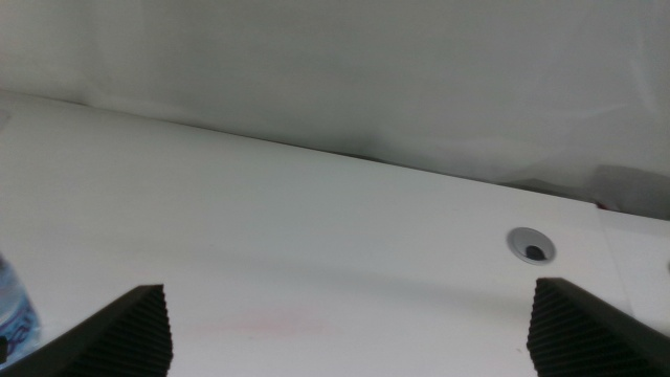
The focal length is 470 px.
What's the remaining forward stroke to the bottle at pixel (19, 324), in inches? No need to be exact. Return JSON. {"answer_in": 8}
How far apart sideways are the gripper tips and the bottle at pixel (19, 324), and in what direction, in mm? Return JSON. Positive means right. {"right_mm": -247}
